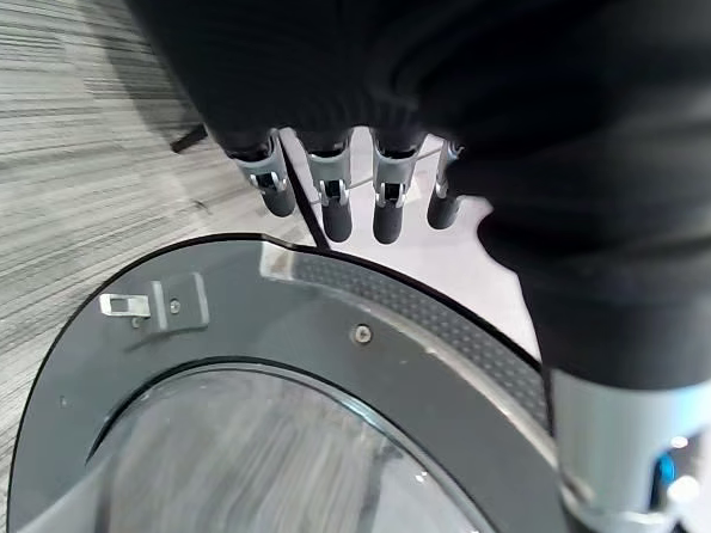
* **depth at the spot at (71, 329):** 9.3 in.
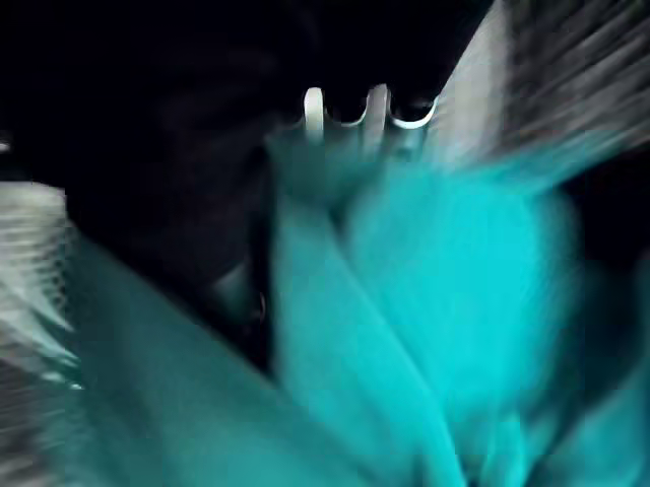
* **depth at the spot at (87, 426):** 2.9 in.
